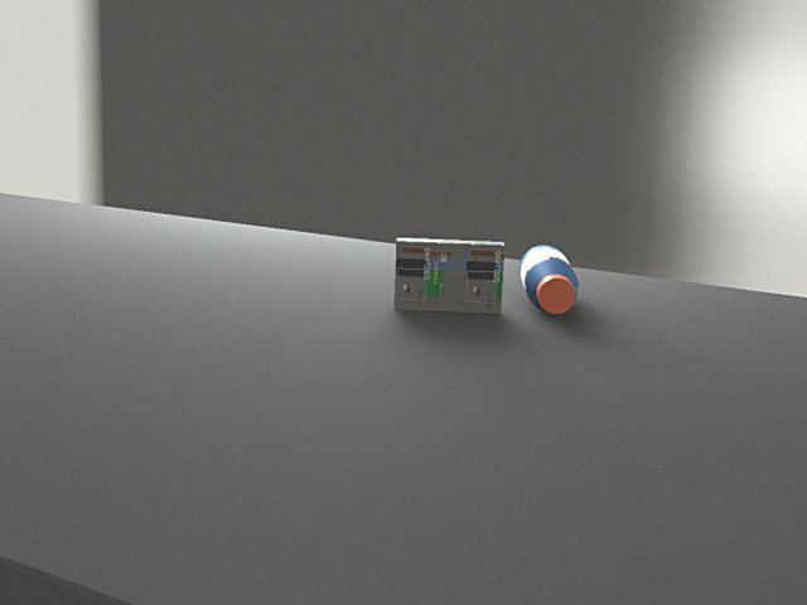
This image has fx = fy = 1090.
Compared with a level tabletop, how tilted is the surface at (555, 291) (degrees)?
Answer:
90 deg
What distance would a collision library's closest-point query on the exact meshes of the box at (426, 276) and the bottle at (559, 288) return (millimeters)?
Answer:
21 millimetres
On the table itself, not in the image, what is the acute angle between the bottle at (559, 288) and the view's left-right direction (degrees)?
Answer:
88 deg
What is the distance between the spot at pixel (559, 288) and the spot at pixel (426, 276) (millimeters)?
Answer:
109 millimetres
